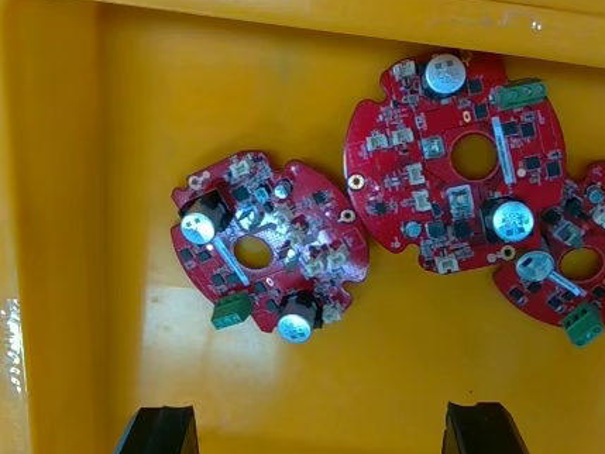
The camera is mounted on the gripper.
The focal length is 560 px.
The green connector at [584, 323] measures 1.8 centimetres across.
